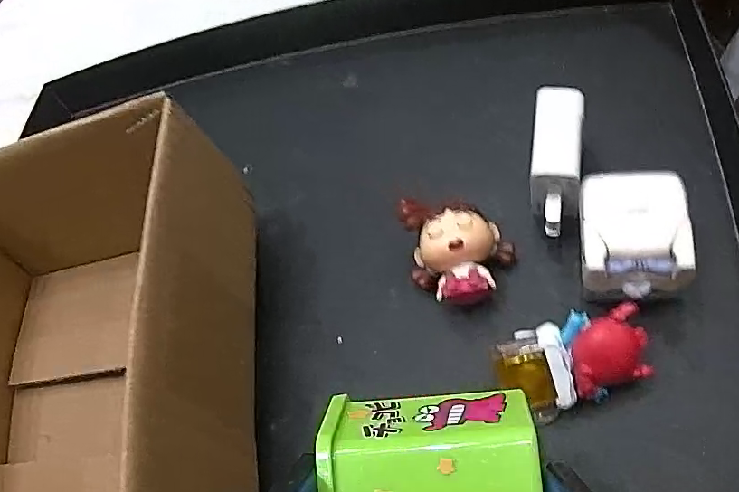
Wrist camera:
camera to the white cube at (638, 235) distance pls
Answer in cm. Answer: 23.4 centimeters.
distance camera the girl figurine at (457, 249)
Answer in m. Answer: 0.263 meters.
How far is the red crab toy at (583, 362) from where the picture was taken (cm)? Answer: 24.0 centimeters.
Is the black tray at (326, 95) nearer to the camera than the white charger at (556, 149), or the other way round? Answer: The white charger.
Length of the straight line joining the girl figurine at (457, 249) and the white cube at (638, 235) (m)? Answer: 0.071 meters.
